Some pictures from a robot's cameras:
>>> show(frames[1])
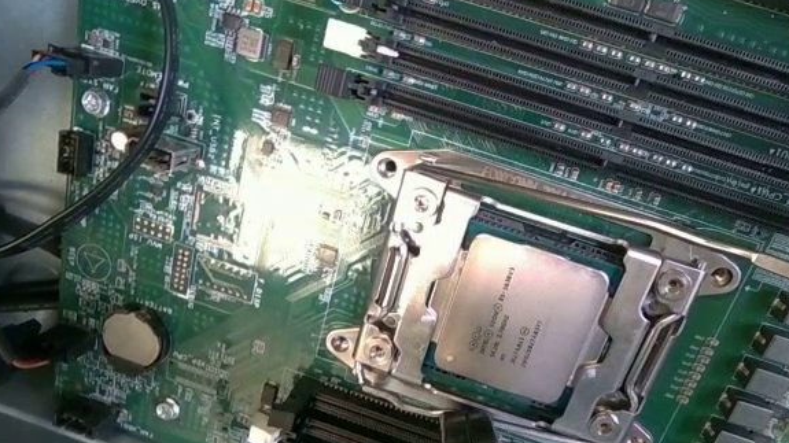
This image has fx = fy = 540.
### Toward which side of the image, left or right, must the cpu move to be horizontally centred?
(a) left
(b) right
(a)

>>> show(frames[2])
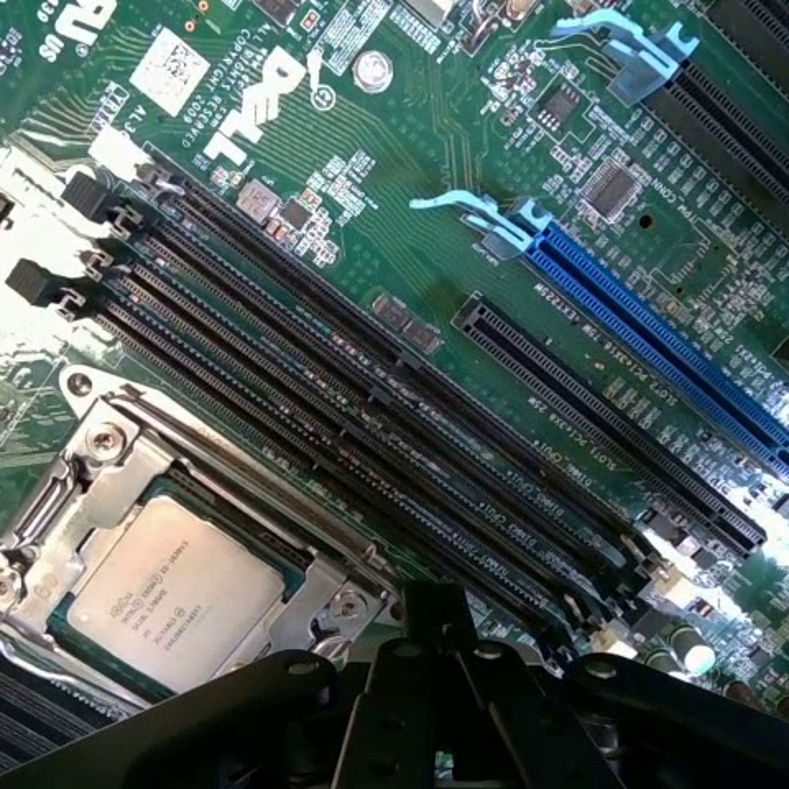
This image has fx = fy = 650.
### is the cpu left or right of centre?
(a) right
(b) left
(b)

